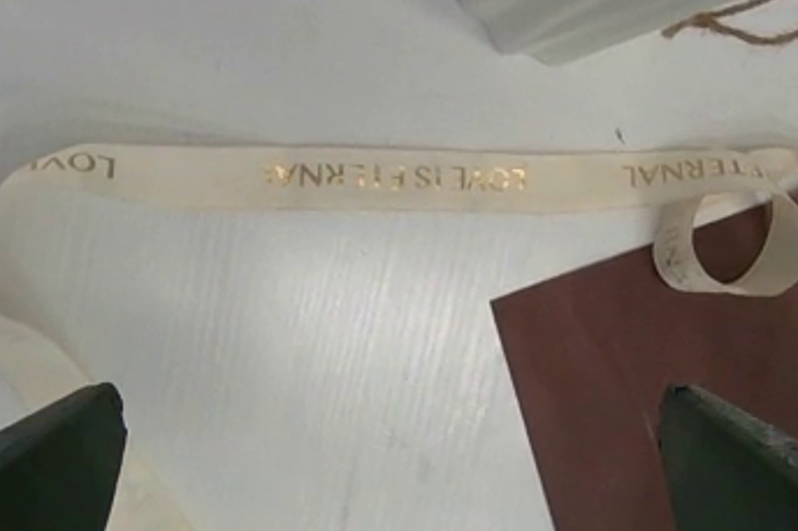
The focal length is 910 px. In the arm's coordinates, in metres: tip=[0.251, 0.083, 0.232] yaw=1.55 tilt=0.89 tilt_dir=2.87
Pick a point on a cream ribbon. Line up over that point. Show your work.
Cream ribbon: at (172, 177)
Going straight down, the gripper lands at: (233, 326)
Error right in the picture ≈ -0.023 m
Error up in the picture ≈ 0.058 m
Picture right, in the arm's axes = (cos(yaw), sin(yaw)) = (cos(1.55), sin(1.55)) = (0.021, 1.000)
Picture up, in the arm's axes = (-sin(yaw), cos(yaw)) = (-1.000, 0.021)
Move = error right · picture right + error up · picture up = -0.023 · (0.021, 1.000) + 0.058 · (-1.000, 0.021) = (-0.058, -0.022) m
New position = tip + move = (0.251, 0.083) + (-0.058, -0.022) = (0.193, 0.061) m
Distance to move = √((-0.058)² + (-0.022)²) = 0.062 m
Lined up to begin with (within 0.02 m)? 0.062 ≥ 0.02, so no
